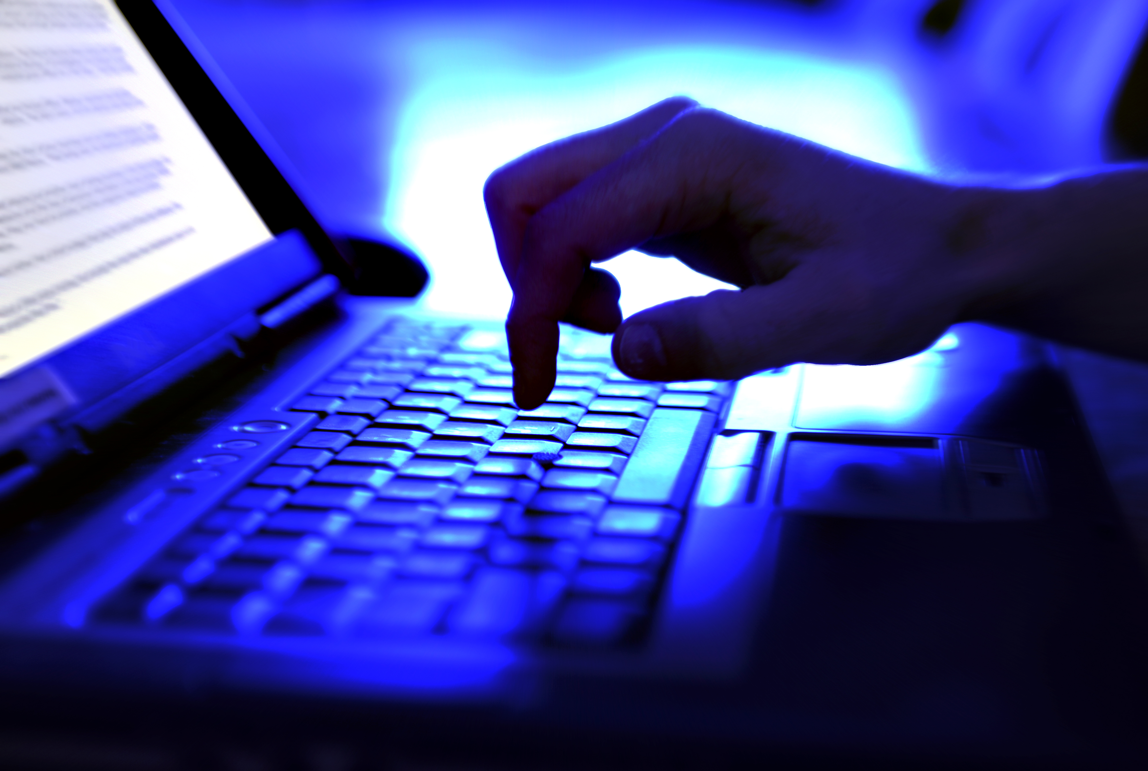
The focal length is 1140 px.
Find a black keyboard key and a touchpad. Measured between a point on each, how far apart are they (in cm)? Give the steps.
Black keyboard key: at (666, 458), depth ≈ 30.6 cm
Touchpad: at (866, 477), depth ≈ 29.4 cm
Offset across the image ≈ 5.1 cm
Depth offset = 30.6 - 29.4 = 1.2 cm
Total distance = √(offset across the image² + depth offset²) = √(5.1² + 1.2²) = 5.2 cm
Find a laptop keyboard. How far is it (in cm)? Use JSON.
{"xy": [447, 506], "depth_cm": 28.0}
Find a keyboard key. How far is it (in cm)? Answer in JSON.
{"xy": [506, 602], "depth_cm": 24.1}
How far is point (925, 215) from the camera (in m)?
0.303
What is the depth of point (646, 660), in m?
0.225
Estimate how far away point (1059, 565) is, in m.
0.248
